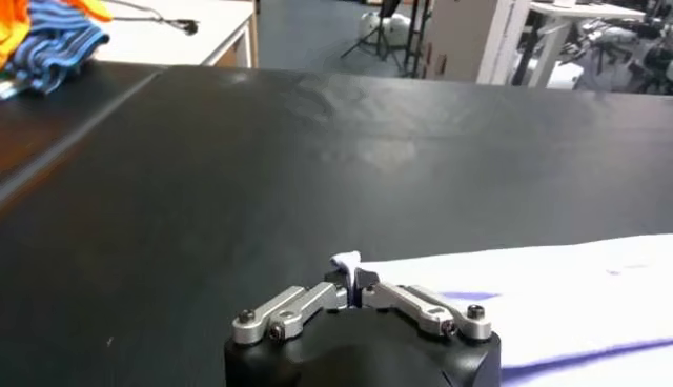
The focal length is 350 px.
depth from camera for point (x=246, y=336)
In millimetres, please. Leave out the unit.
150

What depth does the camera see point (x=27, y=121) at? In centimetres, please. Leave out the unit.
37.8

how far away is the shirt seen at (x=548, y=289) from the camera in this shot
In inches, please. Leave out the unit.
9.4

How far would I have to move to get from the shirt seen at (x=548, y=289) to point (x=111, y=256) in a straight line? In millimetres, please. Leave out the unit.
305

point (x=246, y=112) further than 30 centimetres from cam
Yes.

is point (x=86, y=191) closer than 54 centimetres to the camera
Yes.

